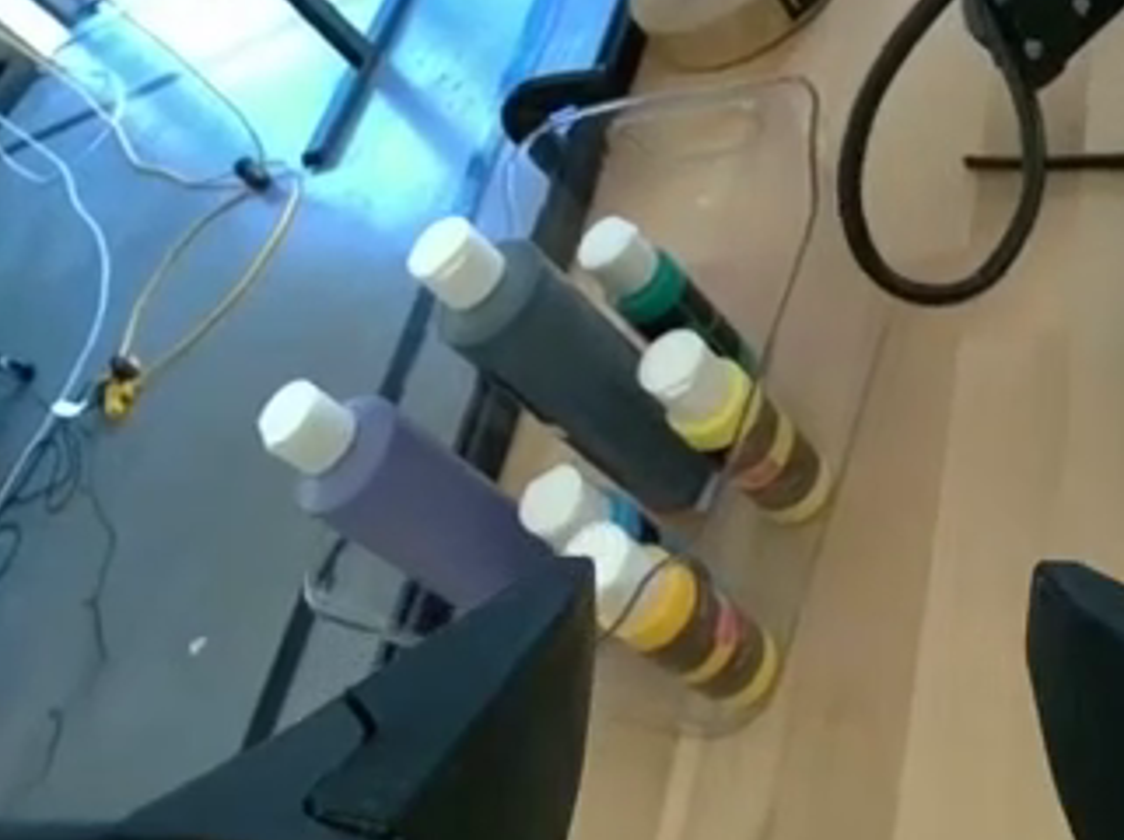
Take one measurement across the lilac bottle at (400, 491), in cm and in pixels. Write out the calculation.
Actual span: about 4.4 cm
Edges: (361, 543), (436, 446)
Apparent span = sqrt((436 - 361)^2 + (543 - 446)^2) = 123 px
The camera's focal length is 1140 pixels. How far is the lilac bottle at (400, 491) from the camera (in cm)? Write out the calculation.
Distance from the camera = focal length * actual span / apparent span = 1140 * 4.4 / 123 = 40.8 cm
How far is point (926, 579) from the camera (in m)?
0.423
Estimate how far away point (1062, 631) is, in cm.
9.7
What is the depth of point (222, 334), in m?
2.635
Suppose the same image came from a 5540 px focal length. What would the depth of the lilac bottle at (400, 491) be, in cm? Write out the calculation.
Distance from the camera = focal length * actual span / apparent span = 5540 * 4.4 / 123 = 198.2 cm
